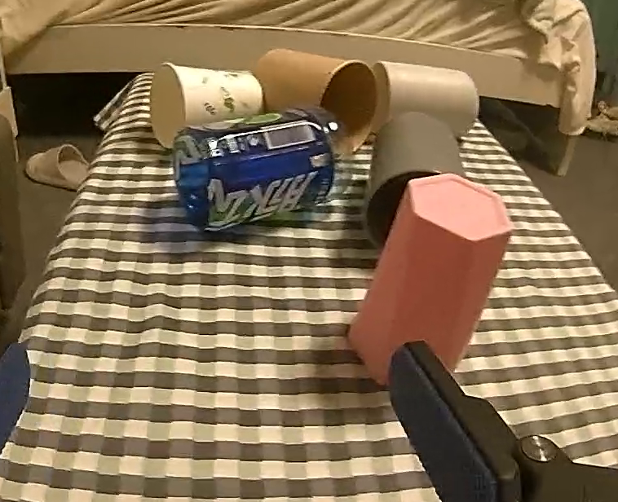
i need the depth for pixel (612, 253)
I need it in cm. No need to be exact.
Pixel (612, 253) sits about 132 cm away.
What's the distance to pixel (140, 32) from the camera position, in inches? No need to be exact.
The camera is 46 in from pixel (140, 32).
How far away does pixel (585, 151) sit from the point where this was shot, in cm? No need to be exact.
Somewhere near 187 cm.
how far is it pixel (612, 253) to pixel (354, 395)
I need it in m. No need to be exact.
Approximately 1.41 m.
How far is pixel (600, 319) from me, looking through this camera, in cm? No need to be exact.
I'd estimate 31 cm.
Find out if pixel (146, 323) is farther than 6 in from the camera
Yep.
